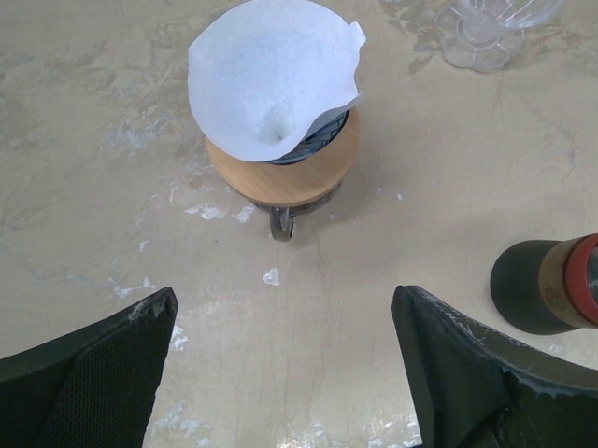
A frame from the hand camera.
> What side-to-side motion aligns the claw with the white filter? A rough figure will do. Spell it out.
left by fifteen millimetres
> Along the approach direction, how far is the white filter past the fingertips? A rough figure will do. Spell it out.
one hundred sixty-six millimetres
